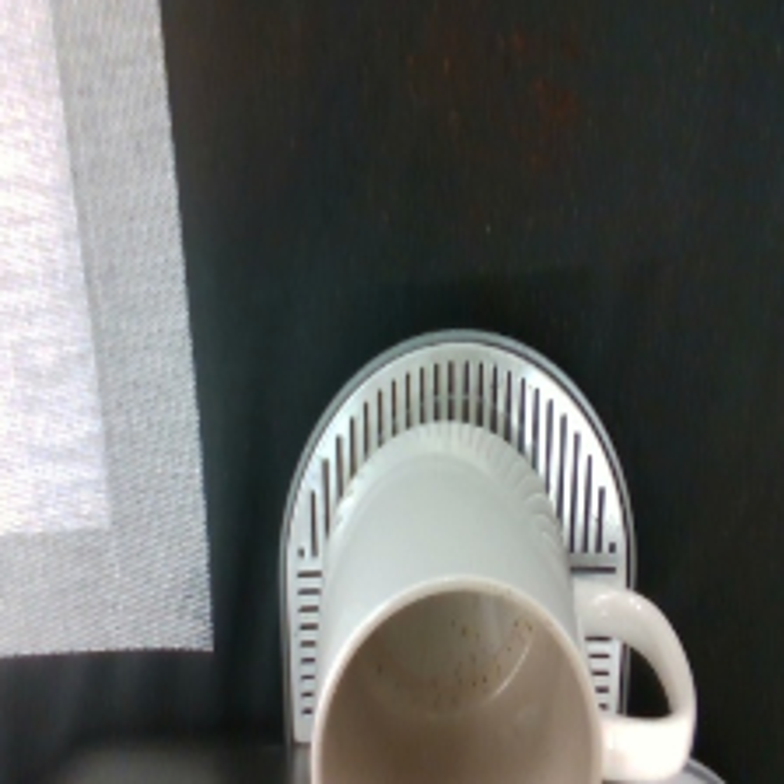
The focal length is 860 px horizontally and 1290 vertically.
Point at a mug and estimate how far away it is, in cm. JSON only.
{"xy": [456, 621], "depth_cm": 36.1}
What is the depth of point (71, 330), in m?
0.363
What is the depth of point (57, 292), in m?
0.360
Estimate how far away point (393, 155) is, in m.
0.345
